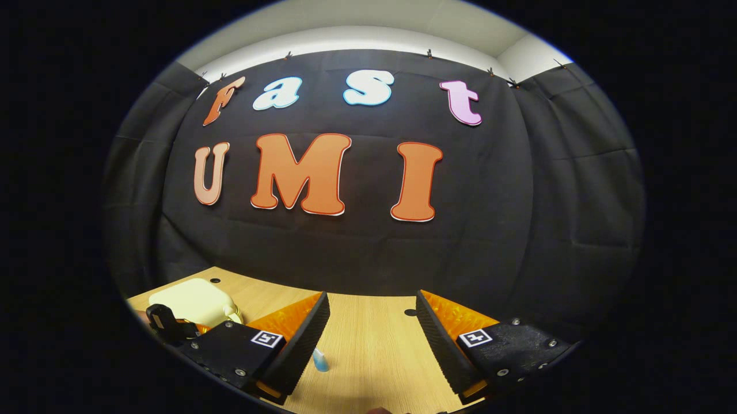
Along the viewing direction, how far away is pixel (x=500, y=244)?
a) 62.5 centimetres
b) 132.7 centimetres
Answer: a
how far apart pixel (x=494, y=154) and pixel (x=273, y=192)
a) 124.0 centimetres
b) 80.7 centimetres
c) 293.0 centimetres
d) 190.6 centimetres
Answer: b
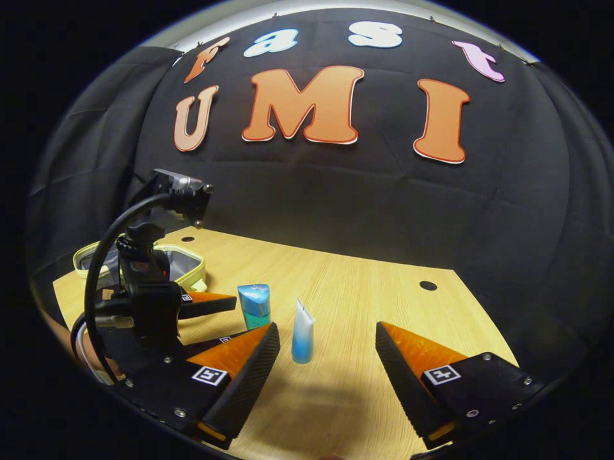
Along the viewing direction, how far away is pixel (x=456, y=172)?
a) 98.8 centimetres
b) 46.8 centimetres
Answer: b
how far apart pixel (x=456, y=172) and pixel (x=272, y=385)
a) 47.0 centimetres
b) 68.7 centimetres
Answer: b
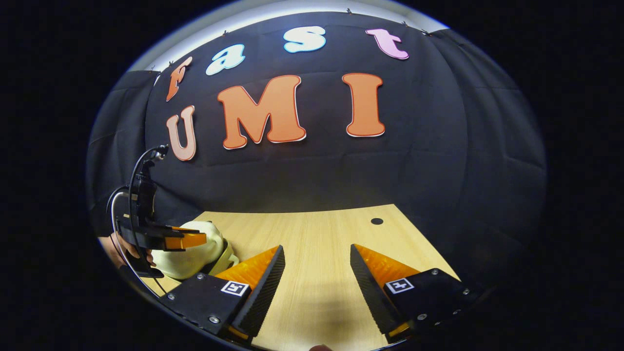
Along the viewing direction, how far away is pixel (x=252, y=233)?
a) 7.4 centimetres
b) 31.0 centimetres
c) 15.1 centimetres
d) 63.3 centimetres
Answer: d
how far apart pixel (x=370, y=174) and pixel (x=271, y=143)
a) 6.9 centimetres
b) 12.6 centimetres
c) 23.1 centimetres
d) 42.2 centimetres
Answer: d
